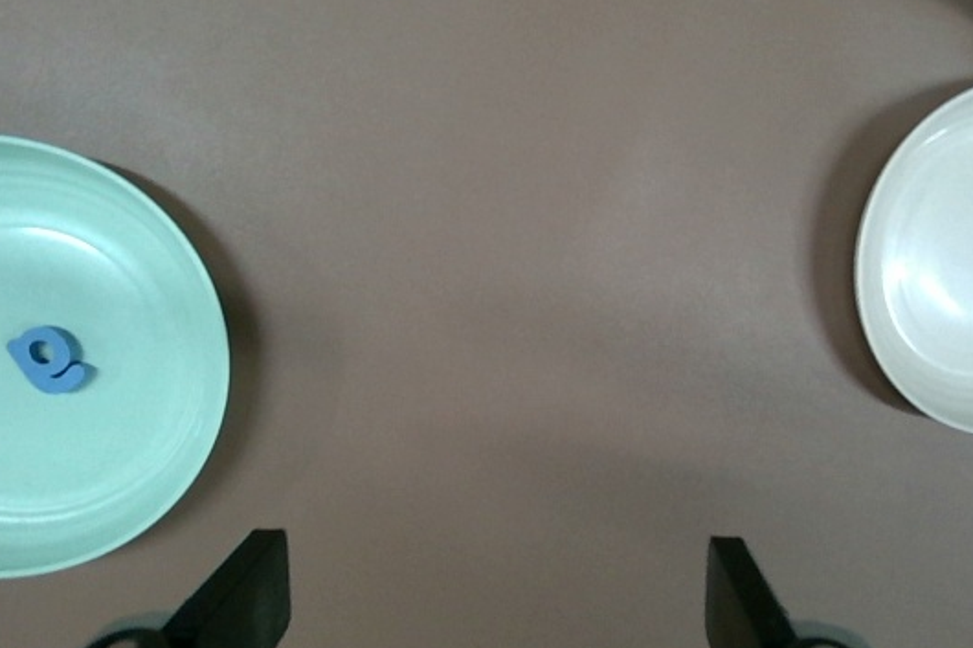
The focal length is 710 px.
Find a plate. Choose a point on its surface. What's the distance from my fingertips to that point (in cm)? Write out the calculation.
Where the fingertips would meet: pixel (498, 570), depth ~ 16.4 cm
Plate: pixel (63, 246), depth ~ 33.2 cm
Forward = object depth - fingertip depth = 33.2 - 16.4 = 16.8 cm
Right of the fingertips ~ -21.6 cm
Down from the fingertips ~ -8.8 cm
Distance = sqrt(forward**2 + right**2 + down**2) = sqrt(16.8**2 + (-21.6)**2 + (-8.8)**2) = 28.7 cm
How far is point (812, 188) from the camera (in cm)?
39.5
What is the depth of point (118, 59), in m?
0.334
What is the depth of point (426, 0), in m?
0.354
